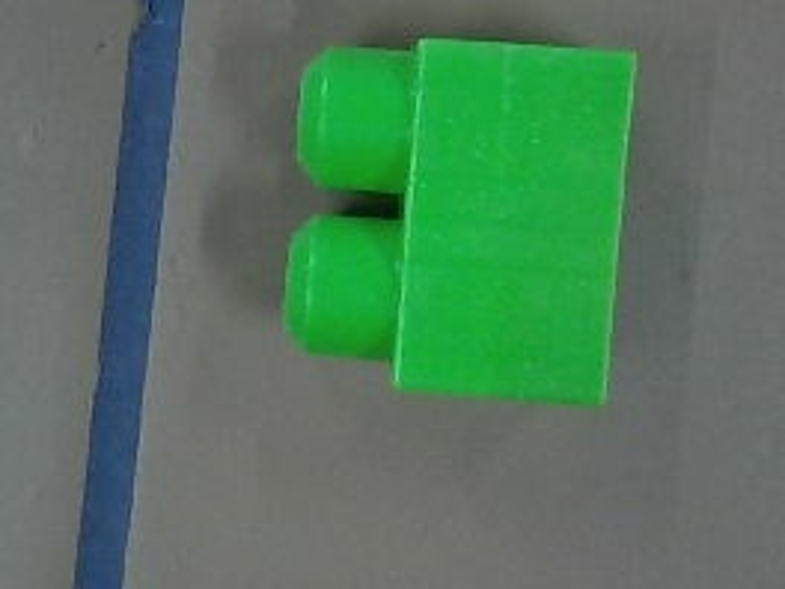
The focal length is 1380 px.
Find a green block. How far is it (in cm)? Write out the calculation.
Pixel: (483, 293)
Endpoints: (441, 390), (471, 43)
Apparent size = sqrt((471 - 441)^2 + (390 - 43)^2) = 348 px
Actual size ≈ 6.1 cm
Depth = focal length * actual size / apparent size = 1380 * 6.1 / 348 = 24.2 cm
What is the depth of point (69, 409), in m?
0.282
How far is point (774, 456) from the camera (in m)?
0.272
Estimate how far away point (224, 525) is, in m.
0.281
